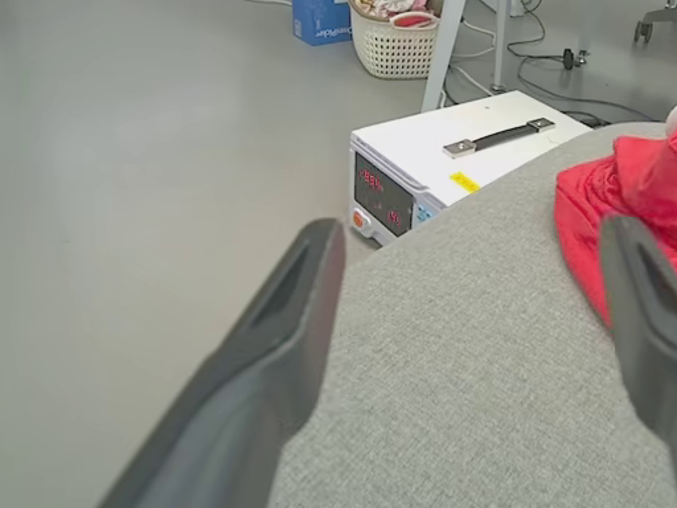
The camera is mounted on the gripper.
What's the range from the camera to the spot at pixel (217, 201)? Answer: Estimated at 108.9cm.
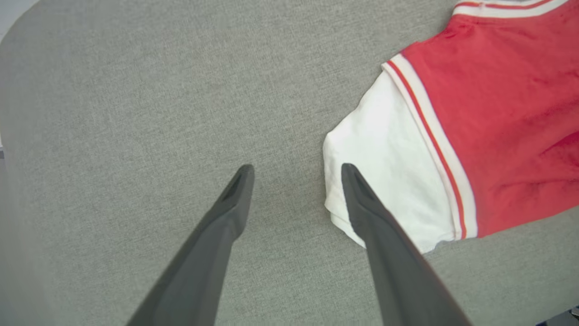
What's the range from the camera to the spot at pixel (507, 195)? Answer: Estimated at 17.6cm.
